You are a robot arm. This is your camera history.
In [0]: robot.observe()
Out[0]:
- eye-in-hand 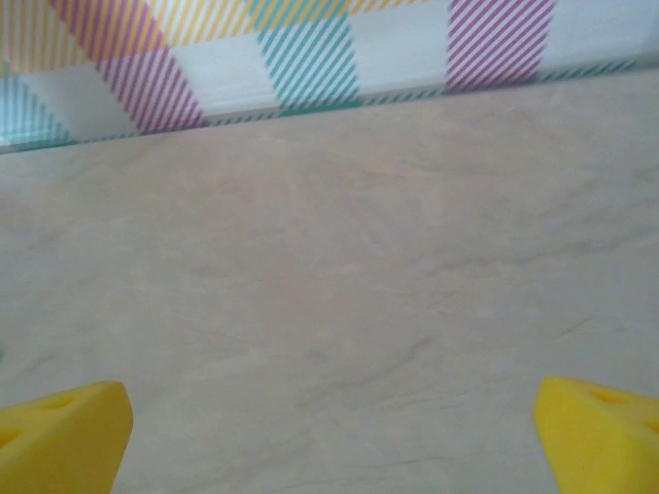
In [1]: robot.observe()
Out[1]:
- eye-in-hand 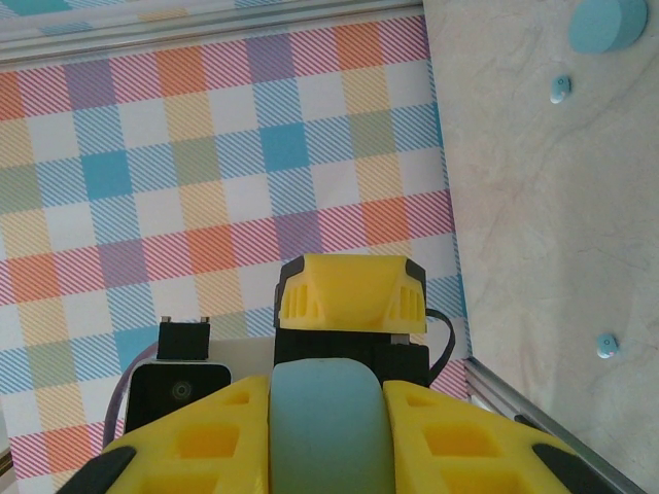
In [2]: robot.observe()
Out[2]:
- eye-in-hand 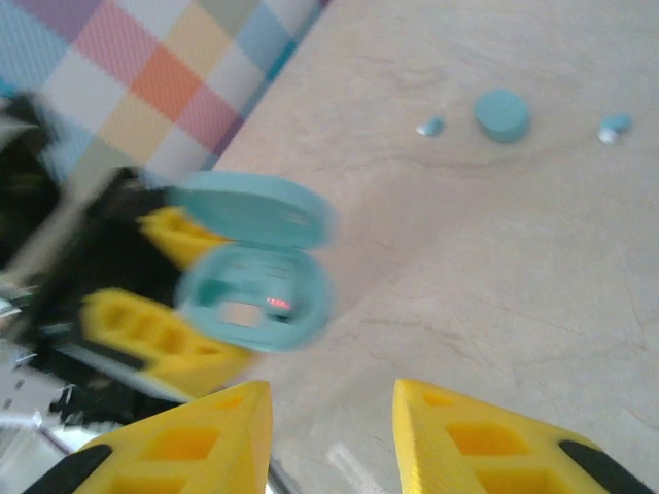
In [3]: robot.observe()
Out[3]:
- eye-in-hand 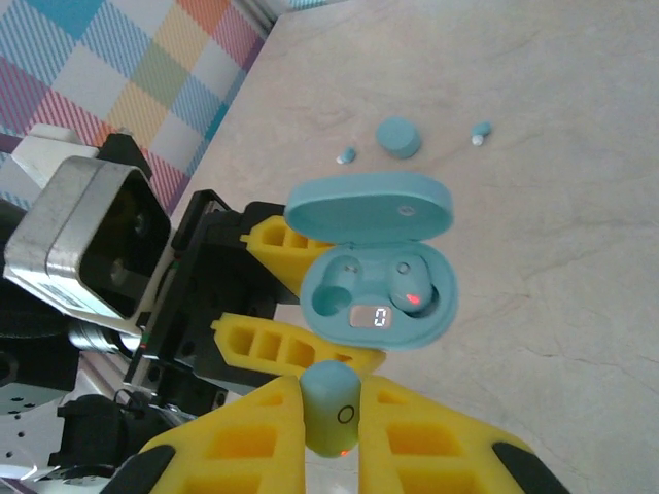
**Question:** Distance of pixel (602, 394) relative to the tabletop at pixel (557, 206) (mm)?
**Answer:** Roughly 168 millimetres.

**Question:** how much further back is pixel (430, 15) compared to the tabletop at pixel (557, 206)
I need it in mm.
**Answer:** Roughly 198 millimetres.

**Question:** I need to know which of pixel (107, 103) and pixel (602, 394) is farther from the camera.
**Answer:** Pixel (107, 103).

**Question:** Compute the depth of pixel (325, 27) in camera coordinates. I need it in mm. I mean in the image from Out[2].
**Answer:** Roughly 681 millimetres.

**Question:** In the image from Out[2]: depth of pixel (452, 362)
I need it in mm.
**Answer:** Roughly 357 millimetres.

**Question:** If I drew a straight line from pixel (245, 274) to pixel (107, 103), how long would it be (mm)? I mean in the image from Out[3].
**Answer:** Roughly 654 millimetres.

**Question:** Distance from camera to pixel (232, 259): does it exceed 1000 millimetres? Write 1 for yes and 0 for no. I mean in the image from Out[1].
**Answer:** 0

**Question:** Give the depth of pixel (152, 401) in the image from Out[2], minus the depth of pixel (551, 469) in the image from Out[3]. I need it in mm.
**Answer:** 146 millimetres.

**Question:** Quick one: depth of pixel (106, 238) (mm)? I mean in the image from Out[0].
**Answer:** Roughly 372 millimetres.

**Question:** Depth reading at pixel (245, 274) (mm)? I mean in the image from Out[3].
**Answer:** Roughly 195 millimetres.

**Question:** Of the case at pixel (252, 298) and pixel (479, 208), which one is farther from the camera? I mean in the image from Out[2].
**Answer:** Pixel (479, 208).

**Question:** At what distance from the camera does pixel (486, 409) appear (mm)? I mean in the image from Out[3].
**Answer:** Roughly 345 millimetres.

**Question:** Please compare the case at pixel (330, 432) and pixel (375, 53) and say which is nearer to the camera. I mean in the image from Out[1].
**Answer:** The case at pixel (330, 432).

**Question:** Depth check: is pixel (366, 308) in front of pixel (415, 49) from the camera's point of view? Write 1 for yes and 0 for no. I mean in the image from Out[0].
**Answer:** 1

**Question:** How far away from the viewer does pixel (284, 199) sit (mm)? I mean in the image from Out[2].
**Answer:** Roughly 127 millimetres.

